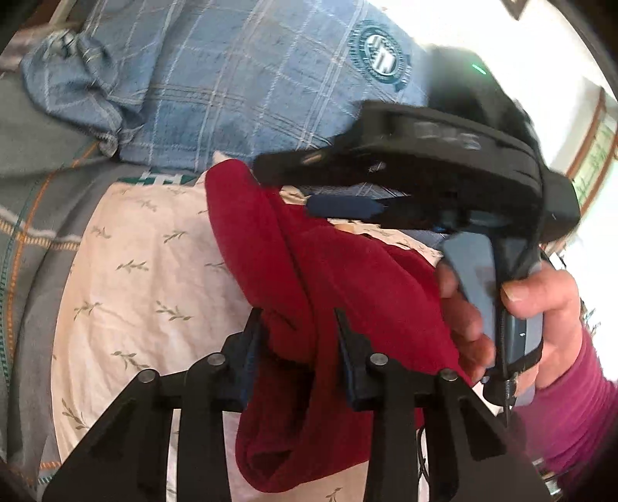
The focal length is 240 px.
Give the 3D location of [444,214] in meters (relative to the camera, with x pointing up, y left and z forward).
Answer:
(0.020, -0.075, 0.105)

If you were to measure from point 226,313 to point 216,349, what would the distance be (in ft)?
0.097

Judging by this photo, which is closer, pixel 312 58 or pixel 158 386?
pixel 158 386

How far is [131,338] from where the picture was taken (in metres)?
0.112

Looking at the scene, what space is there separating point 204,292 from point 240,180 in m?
0.083

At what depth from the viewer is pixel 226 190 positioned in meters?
0.147

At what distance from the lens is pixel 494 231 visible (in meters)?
0.089

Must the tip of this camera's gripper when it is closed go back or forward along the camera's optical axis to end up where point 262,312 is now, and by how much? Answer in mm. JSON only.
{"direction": "back", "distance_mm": 21}

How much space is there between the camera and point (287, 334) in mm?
105

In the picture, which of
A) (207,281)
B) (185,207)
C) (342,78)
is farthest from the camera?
(342,78)

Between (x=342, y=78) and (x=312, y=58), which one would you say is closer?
(x=312, y=58)

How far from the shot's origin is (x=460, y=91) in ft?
0.265

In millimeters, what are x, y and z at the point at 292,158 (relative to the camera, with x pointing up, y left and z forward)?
(43, 2, 102)

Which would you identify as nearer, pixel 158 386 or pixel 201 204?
pixel 158 386

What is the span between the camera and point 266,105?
289 millimetres

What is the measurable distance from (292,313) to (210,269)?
0.097 m

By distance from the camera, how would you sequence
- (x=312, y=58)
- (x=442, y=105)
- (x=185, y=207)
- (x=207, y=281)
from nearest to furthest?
(x=442, y=105) < (x=207, y=281) < (x=185, y=207) < (x=312, y=58)

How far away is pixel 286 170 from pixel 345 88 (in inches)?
12.89

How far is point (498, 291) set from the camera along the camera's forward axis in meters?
0.088

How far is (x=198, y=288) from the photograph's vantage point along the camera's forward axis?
0.162 m

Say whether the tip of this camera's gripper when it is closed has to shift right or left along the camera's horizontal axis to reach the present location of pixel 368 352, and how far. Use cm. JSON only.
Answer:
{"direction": "right", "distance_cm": 2.7}

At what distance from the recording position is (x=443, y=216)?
0.106 meters

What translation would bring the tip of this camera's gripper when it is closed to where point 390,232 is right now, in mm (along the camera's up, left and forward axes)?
(81, -199, 355)

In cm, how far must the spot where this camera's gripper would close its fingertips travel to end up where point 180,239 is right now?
12.3

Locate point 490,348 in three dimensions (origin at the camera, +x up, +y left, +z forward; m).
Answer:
(-0.049, -0.101, 0.087)

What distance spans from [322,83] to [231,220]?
30.7 centimetres
